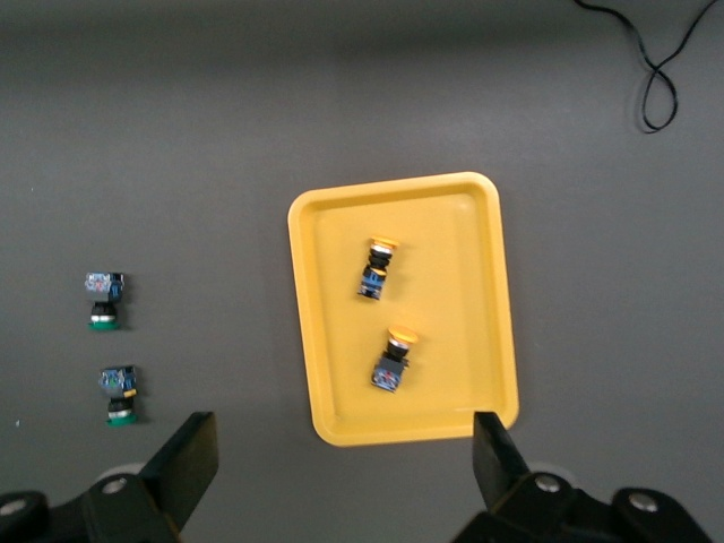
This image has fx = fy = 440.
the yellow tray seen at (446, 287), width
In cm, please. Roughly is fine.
26 centimeters
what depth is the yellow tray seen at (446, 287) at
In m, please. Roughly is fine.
0.58 meters
